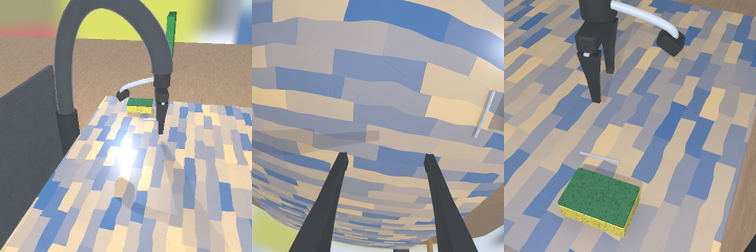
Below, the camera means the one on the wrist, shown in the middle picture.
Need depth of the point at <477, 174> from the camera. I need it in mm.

about 252 millimeters

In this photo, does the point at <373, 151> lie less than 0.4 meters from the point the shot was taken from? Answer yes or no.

yes

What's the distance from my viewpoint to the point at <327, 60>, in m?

about 0.158 meters

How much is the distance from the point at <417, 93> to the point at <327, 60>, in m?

about 0.115 meters

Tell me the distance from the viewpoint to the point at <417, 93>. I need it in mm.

about 173 millimeters

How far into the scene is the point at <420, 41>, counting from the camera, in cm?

about 13.8 centimeters

